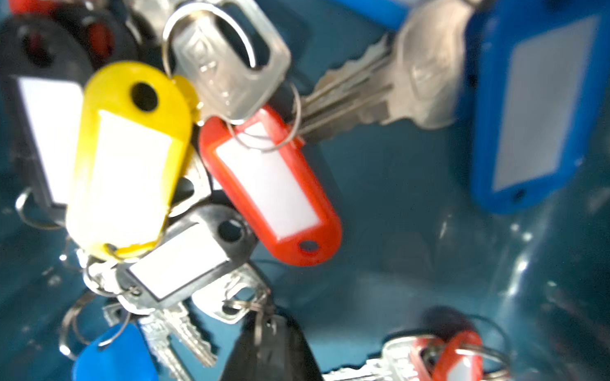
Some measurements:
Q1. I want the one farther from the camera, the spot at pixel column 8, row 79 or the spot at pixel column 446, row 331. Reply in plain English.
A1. The farther one is the spot at pixel column 446, row 331.

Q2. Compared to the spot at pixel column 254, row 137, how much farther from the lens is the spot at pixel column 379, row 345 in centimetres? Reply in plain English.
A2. The gap is 3.5 centimeters.

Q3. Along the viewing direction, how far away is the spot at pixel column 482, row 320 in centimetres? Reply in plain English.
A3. I'd say 8.8 centimeters.

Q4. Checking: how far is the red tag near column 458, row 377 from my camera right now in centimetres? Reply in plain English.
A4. It's 8.8 centimeters away.

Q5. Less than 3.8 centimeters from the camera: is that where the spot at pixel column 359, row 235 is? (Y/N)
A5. N.

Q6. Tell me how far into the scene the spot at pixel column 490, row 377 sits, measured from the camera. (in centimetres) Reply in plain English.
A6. The depth is 9.6 centimeters.

